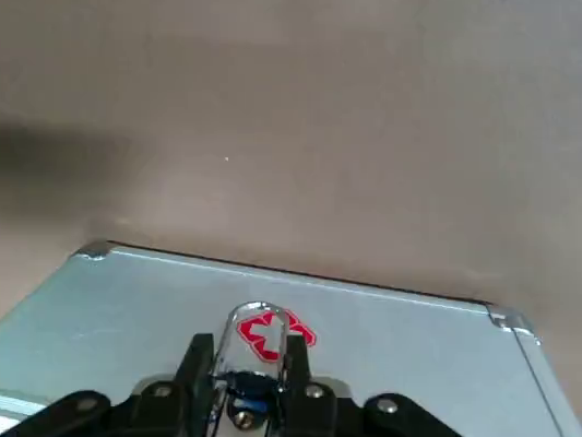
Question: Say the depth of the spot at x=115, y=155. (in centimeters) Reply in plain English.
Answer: The spot at x=115, y=155 lies at roughly 22.4 centimeters from the camera.

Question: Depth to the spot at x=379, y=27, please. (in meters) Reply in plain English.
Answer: The spot at x=379, y=27 sits 0.180 meters from the camera.

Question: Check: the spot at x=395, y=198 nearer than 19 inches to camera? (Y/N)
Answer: Y

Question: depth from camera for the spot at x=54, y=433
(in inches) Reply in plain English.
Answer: The spot at x=54, y=433 is at a depth of 3.5 inches.

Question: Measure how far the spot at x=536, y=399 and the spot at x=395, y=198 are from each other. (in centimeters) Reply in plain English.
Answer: Going straight from the spot at x=536, y=399 to the spot at x=395, y=198 covers 10.2 centimeters.

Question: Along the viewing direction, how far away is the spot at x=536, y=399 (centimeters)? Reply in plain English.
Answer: Measured from the camera, the spot at x=536, y=399 is 16.4 centimeters away.

